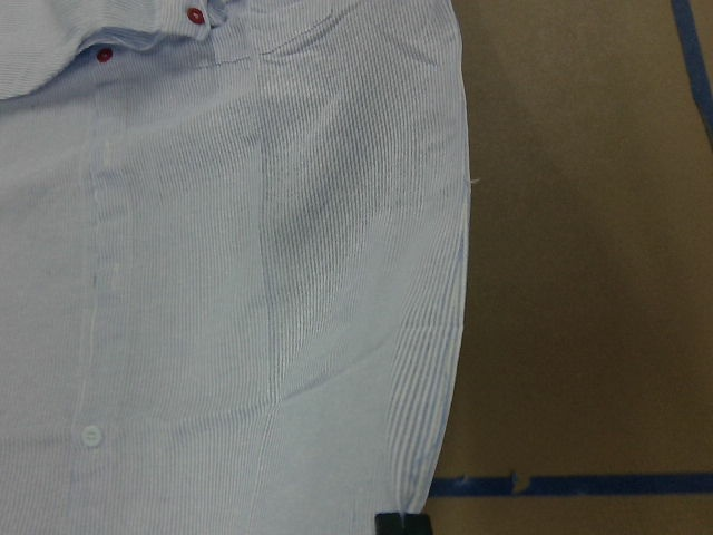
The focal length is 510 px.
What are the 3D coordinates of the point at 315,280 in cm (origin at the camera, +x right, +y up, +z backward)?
(-2.4, -0.8, -28.8)

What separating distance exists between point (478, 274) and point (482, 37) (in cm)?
15.4

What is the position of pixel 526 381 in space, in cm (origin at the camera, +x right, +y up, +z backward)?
(9.2, -6.3, -28.0)

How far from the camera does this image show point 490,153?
311mm

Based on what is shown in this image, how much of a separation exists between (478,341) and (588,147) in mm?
129

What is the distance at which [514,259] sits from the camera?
0.29 meters

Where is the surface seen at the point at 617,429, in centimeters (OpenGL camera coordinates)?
(13.4, -8.4, -26.5)

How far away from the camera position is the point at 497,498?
0.27 metres

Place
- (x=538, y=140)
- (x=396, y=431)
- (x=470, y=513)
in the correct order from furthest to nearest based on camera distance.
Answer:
(x=538, y=140), (x=470, y=513), (x=396, y=431)

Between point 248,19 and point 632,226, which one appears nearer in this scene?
point 632,226

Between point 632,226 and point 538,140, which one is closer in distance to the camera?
point 632,226

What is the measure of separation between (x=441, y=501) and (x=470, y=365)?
7.4 cm

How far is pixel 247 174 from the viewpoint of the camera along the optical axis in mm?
303

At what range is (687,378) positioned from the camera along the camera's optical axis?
26.2cm

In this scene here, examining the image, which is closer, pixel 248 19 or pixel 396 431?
pixel 396 431

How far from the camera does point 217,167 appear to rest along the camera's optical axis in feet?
1.01

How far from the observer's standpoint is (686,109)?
289 mm

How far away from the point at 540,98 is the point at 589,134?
37 mm

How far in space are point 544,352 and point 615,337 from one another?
0.04 meters

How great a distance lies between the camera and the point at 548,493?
266 mm

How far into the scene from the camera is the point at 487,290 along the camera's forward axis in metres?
0.29

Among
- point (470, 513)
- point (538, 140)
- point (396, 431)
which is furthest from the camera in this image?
point (538, 140)
